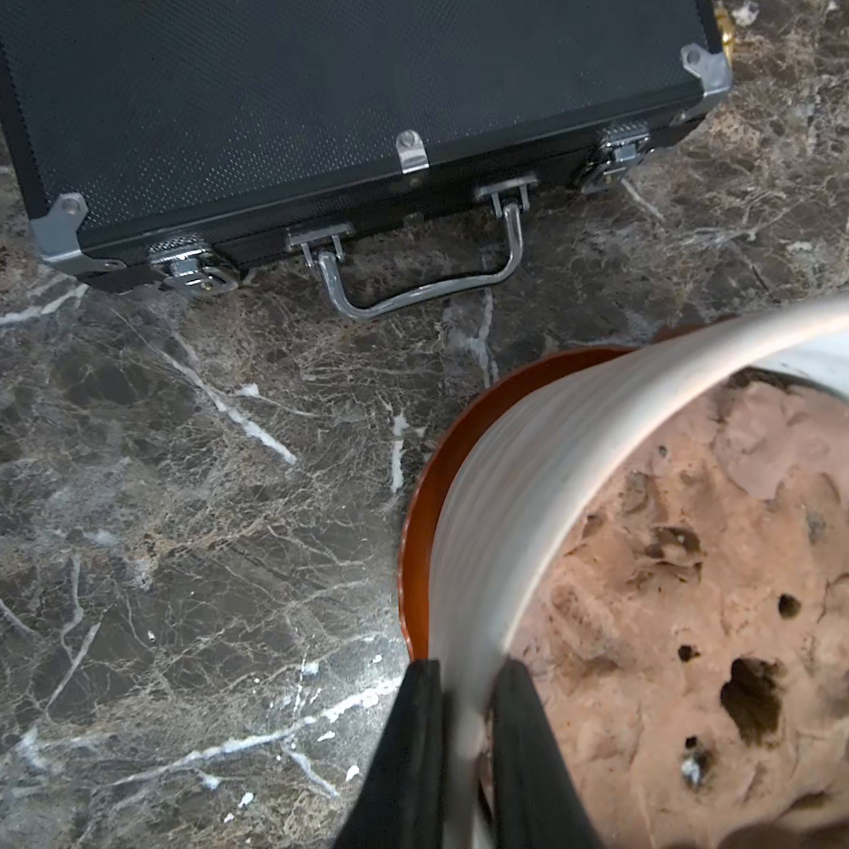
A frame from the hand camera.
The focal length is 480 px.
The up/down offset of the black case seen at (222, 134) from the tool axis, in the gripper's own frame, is 0.095 metres up.
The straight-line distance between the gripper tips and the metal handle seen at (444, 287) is 0.191 metres.
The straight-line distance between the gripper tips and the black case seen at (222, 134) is 0.207 metres.
